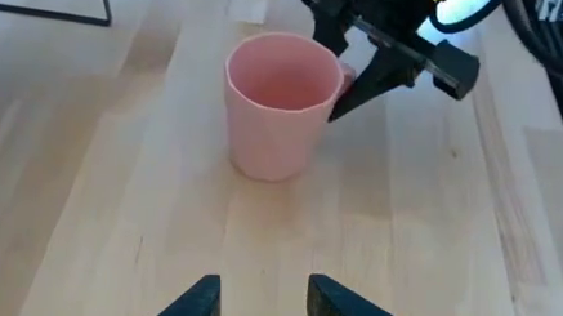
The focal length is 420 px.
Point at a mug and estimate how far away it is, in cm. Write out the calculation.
Pixel: (287, 76)
Edges: (238, 166), (306, 39)
Size in the image = √((306 − 238)² + (166 − 39)²) = 144 px
Real size ≈ 11.8 cm
Distance = focal length × real size / size in the image = 420 × 11.8 / 144 = 34.4 cm
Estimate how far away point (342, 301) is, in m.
0.087
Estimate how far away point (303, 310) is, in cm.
32.4
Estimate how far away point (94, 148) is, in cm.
39.4
